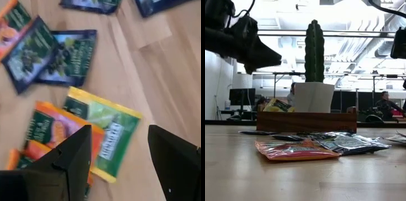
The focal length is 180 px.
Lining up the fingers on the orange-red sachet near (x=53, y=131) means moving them 0.061 meters to the left and 0.032 meters down.
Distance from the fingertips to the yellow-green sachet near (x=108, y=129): 0.054 meters.
